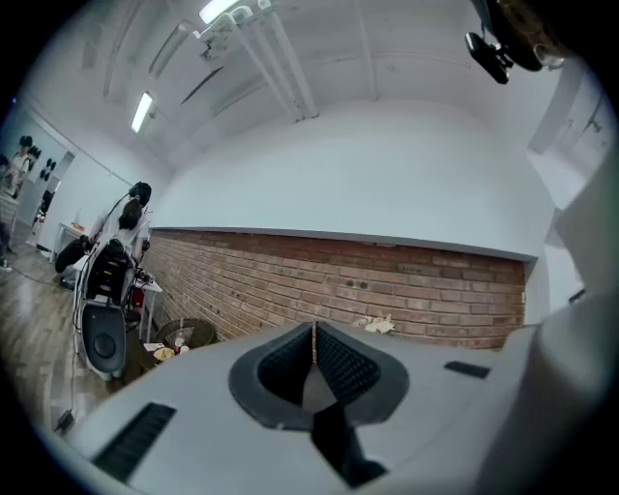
[request] Which one's further back, the spot at (413,253) or the spot at (436,234)?
[reply] The spot at (413,253).
[request] how far between the spot at (240,250) and the spot at (332,257)
Measure in mm.
[reply] 739 mm.
[request] What's the distance to the spot at (235,148) from the camera position, in mm?
[reply] 1637 mm.
[request] Work out how far the spot at (191,276) is from the camera's viewpoint. Measure in mm.
[reply] 1243 mm.
[request] Can you tell me which is farther away, the spot at (217,298) or the spot at (332,257)?
[reply] The spot at (217,298).
